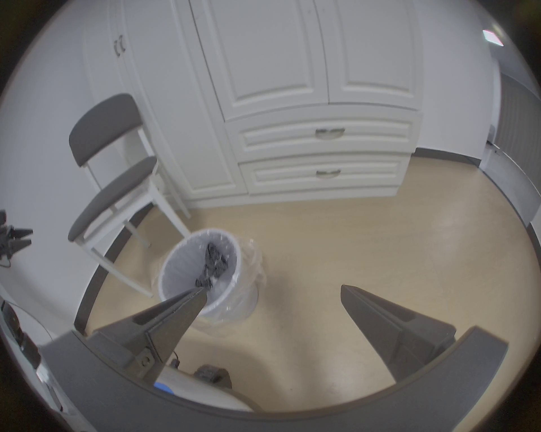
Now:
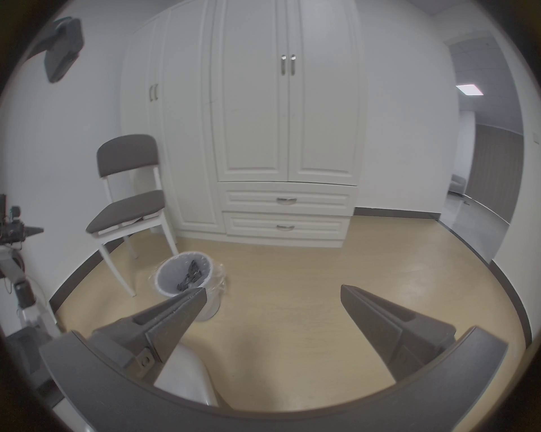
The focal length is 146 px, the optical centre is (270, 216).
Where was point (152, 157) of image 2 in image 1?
[131, 119]
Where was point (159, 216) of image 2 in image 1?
[146, 188]
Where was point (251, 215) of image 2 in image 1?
[279, 162]
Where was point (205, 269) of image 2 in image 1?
[230, 254]
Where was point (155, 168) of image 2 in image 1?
[140, 130]
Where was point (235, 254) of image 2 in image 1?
[266, 218]
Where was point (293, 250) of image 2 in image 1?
[339, 203]
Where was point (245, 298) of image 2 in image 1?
[292, 279]
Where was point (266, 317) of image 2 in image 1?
[324, 304]
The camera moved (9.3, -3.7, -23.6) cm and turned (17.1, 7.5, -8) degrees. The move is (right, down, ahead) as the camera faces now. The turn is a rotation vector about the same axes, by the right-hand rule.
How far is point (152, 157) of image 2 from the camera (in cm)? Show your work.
Match in image 1: (131, 119)
Lens distortion: too large to triangulate
Depth by eye ≈ 68.3 cm
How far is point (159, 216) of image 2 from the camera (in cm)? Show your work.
Match in image 1: (146, 188)
Lens distortion: too large to triangulate
Depth by eye ≈ 55.1 cm
